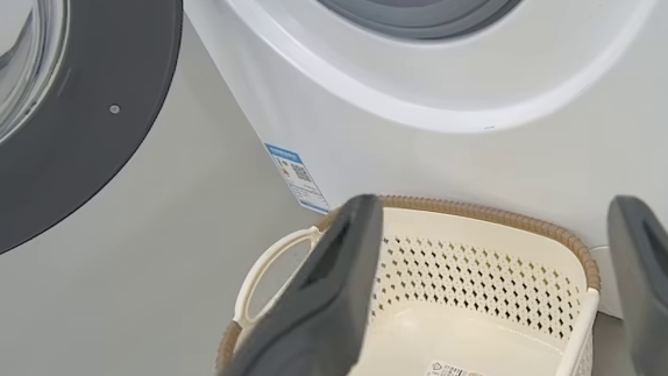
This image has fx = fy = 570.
- pixel (240, 157) z-depth (centimeters): 96.6
- pixel (484, 292) z-depth (centimeters): 55.6
- pixel (43, 314) z-depth (centimeters): 86.8
- pixel (153, 82) z-depth (centimeters): 55.7
- pixel (86, 257) z-depth (centimeters): 92.2
- pixel (69, 313) z-depth (centimeters): 84.5
- lens-to-pixel (197, 71) distance (centimeters): 123.4
